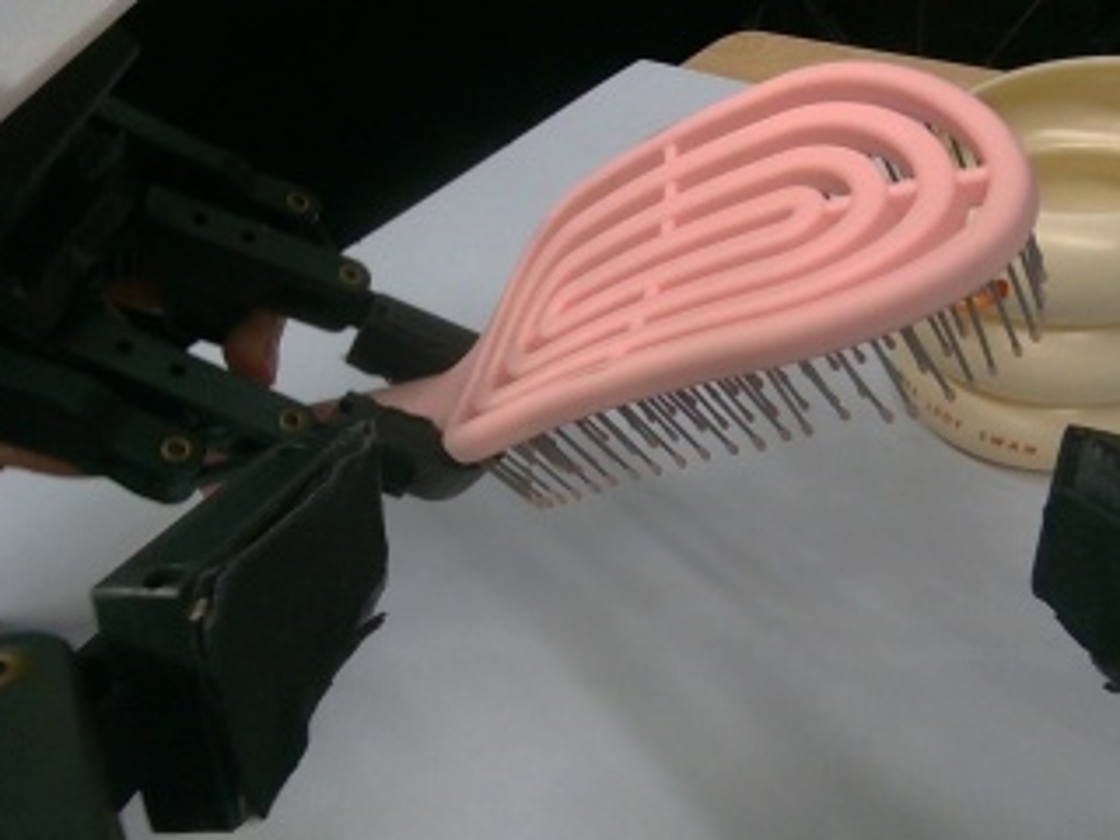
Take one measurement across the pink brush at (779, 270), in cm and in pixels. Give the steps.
Physical size ≈ 11.5 cm
Endpoints: (443, 432), (1020, 154)
Size in the image = √((1020 − 443)² + (432 − 154)²) = 640 px
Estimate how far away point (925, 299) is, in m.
0.100
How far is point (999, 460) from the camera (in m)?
0.245
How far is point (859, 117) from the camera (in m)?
0.119
